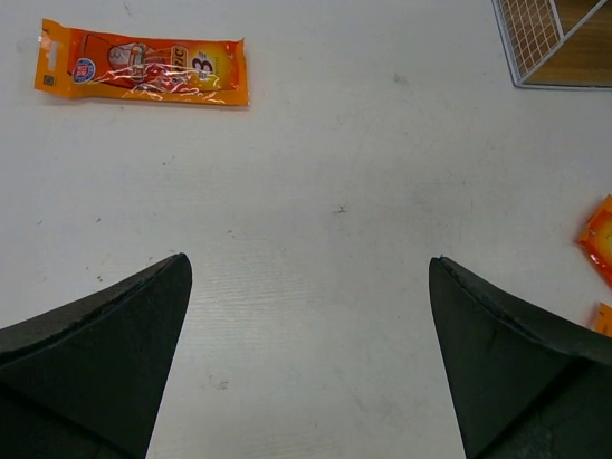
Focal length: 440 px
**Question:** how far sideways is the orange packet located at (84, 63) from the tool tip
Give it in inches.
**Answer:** Left: 8.6 inches

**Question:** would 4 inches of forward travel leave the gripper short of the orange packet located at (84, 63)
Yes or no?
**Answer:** Yes

